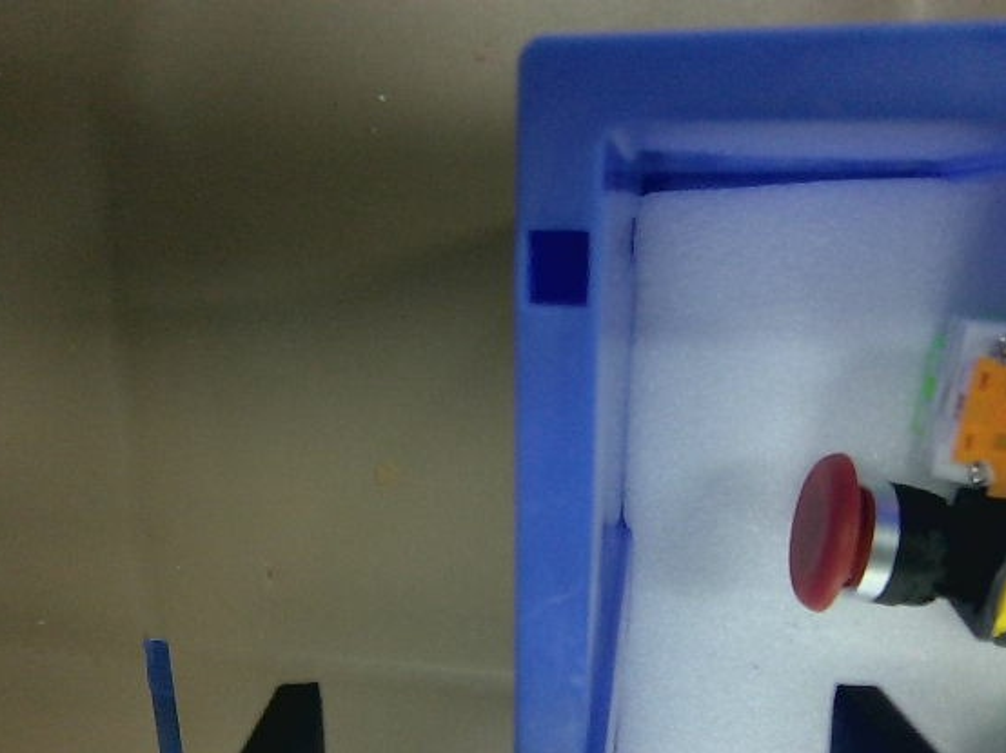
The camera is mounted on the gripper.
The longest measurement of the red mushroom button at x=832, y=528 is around 4 cm.
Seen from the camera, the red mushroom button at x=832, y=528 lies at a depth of 19 cm.
